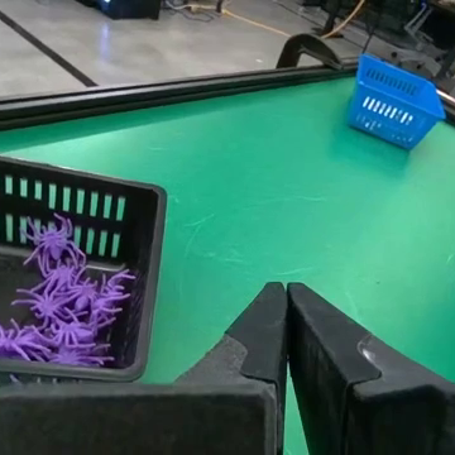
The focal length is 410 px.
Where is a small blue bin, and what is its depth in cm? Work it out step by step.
Position in the image: (393, 103)
Edge pixels: (354, 87), (435, 123)
Span in pixels = sqrt((435 - 354)^2 + (123 - 87)^2) = 89 px
Real span: about 10.8 cm
Depth = focal length * real span / span in pixels = 410 * 10.8 / 89 = 49.8 cm
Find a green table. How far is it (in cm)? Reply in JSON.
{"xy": [346, 201], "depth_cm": 38.2}
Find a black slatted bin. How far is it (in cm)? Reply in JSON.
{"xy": [5, 207], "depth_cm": 20.8}
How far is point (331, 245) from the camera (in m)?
0.322
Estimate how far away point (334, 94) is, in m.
0.626
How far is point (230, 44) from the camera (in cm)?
368.9
